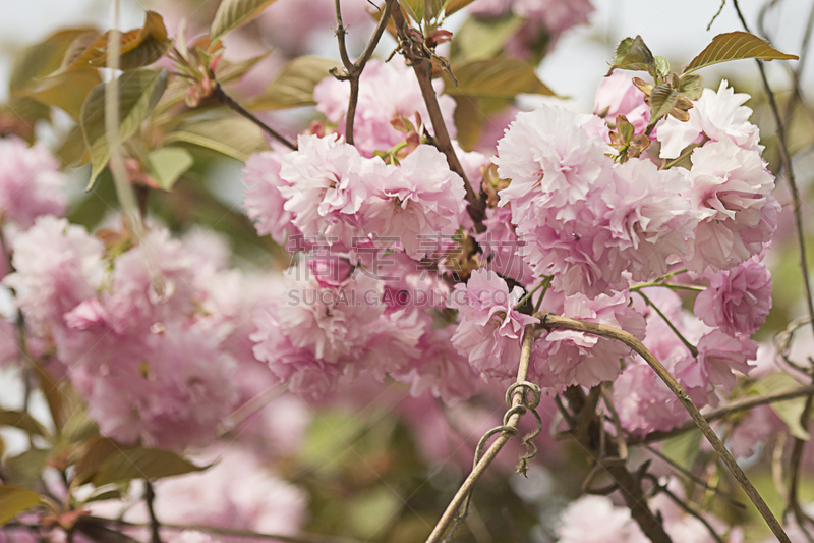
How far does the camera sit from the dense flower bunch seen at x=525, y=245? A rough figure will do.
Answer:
37 cm
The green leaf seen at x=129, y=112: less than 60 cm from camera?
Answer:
yes
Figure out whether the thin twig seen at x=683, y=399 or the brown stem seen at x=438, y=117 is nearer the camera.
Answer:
the thin twig
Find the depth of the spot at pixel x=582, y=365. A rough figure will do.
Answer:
37 cm
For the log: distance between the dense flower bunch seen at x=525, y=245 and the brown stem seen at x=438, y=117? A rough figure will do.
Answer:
7 cm
